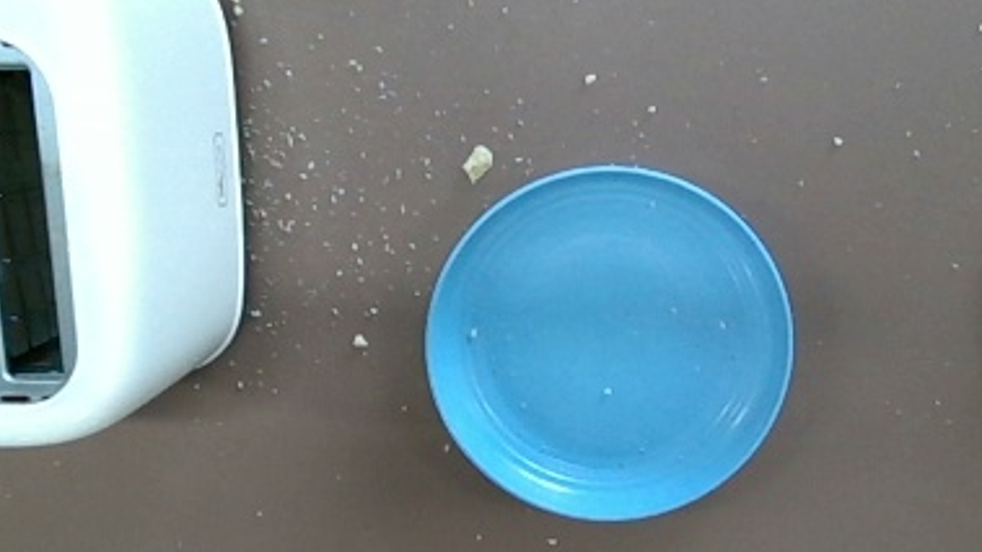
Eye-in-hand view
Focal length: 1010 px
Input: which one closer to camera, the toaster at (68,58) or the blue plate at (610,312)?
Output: toaster
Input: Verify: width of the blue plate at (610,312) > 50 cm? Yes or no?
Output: no
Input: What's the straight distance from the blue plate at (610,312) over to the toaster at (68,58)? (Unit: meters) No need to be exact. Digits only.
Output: 0.30
